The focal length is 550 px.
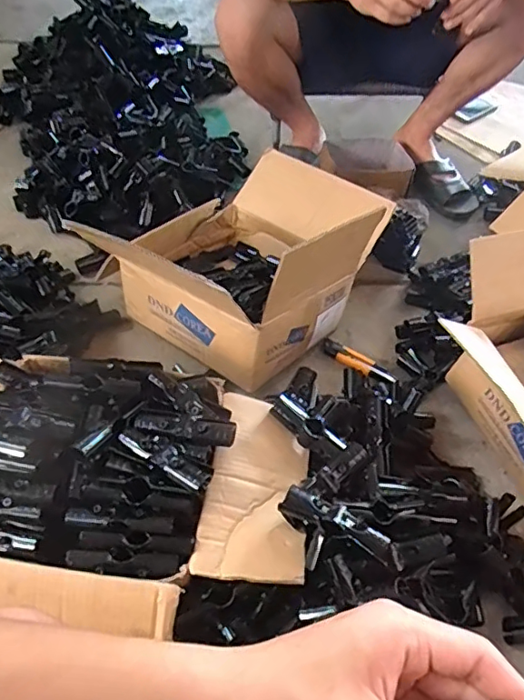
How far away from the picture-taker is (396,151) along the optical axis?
4.621 ft

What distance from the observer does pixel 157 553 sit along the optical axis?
639 millimetres

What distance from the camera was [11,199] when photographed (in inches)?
47.97

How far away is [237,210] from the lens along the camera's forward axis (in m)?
1.133

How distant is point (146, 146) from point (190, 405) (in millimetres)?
703

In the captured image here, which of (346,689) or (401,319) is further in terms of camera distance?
(401,319)

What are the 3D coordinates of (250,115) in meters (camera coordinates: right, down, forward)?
(-0.031, -0.624, 1.496)

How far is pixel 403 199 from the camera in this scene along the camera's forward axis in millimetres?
1363

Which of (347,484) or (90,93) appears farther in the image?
(90,93)

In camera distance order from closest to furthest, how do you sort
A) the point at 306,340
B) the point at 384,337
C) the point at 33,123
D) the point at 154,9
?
the point at 306,340, the point at 384,337, the point at 33,123, the point at 154,9

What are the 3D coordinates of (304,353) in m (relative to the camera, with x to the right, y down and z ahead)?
(0.078, 0.007, 1.002)

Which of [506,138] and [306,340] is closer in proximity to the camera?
[306,340]

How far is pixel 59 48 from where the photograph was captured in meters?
1.505

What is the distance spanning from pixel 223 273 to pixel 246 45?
1.512 feet

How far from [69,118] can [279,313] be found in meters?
0.943

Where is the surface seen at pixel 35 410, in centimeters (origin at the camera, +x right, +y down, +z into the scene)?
(-29.5, 7.9, 71.5)

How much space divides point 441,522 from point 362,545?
0.512 ft

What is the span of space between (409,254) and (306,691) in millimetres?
1083

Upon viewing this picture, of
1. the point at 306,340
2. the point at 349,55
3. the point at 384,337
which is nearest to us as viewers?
the point at 306,340

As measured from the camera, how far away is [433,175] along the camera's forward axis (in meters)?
1.391

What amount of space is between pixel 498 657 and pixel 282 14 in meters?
1.162

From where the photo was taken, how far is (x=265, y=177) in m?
1.118

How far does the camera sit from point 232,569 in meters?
0.641
